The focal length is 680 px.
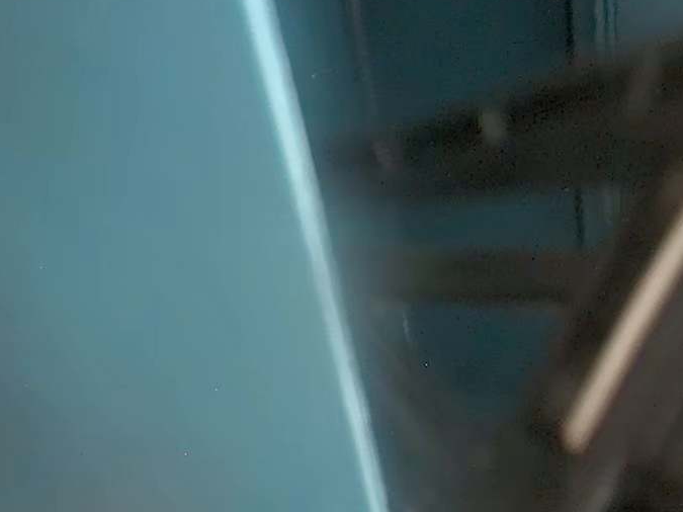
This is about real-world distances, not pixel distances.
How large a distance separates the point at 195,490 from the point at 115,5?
0.142ft

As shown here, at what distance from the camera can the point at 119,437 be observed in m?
0.068

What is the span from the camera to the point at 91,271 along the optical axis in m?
0.060

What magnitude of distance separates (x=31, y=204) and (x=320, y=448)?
0.112ft

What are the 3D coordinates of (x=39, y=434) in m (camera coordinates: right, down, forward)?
(-0.035, 0.019, 0.071)

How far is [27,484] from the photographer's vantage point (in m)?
0.076

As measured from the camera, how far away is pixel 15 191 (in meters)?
0.060

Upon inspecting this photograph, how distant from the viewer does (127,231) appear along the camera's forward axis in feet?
0.191

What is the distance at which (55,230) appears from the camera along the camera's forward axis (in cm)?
6.0

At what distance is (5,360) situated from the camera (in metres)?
0.069

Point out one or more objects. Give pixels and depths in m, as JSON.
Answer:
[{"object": "drawer", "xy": [98, 268], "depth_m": 0.060}]

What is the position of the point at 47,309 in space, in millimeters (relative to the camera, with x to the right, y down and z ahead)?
(-30, 5, 64)

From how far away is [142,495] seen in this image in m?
0.070

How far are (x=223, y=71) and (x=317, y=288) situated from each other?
0.057ft
